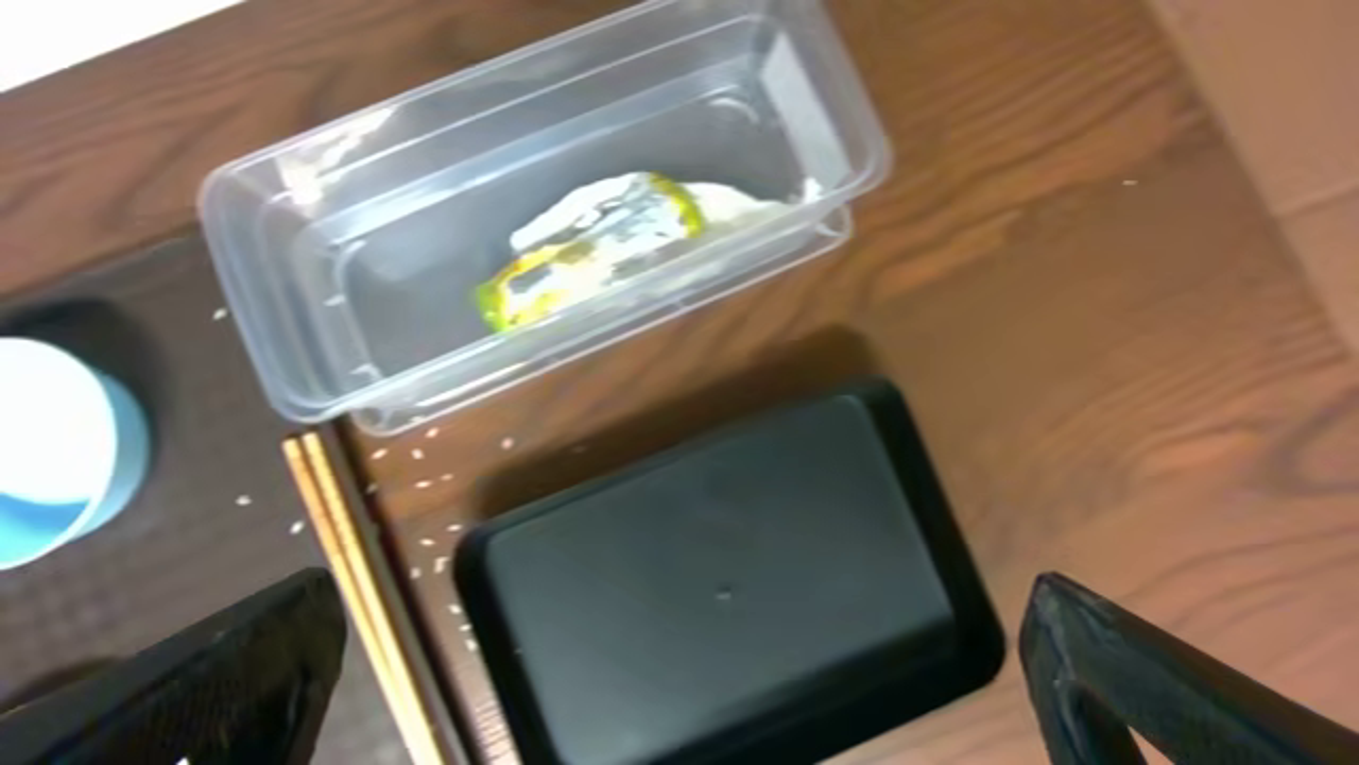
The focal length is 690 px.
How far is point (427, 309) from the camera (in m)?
0.419
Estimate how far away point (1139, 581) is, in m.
0.423
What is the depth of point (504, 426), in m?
0.415
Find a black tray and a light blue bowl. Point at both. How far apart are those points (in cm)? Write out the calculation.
Black tray: at (729, 606), depth ≈ 40.6 cm
Light blue bowl: at (39, 523), depth ≈ 38.6 cm
Offset in the image plane ≈ 39.5 cm
Depth offset = 40.6 − 38.6 = 2.0 cm
Straight-line distance = √(offset in the image plane² + depth offset²) = √(39.5² + 2.0²) = 39.6 cm
